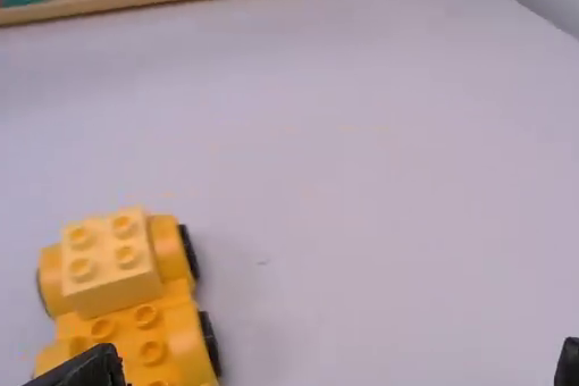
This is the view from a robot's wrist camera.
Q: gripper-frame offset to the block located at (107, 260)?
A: left 8.8 centimetres, then down 2.1 centimetres, then forward 7.1 centimetres
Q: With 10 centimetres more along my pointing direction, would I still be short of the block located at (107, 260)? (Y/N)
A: N
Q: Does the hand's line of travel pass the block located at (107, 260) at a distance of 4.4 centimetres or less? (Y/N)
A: N
